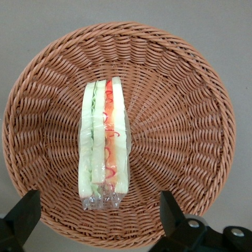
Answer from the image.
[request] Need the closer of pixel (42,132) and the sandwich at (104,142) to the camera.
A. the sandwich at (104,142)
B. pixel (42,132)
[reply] A
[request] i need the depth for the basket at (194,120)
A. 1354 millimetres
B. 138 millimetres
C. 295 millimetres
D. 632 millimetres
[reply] C
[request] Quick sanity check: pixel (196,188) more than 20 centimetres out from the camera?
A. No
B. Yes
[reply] B
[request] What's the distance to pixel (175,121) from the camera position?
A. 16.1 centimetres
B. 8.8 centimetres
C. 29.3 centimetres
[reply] C
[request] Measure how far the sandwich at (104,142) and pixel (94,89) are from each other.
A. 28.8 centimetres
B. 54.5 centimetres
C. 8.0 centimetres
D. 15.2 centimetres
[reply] C
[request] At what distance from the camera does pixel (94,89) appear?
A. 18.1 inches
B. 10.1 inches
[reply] B
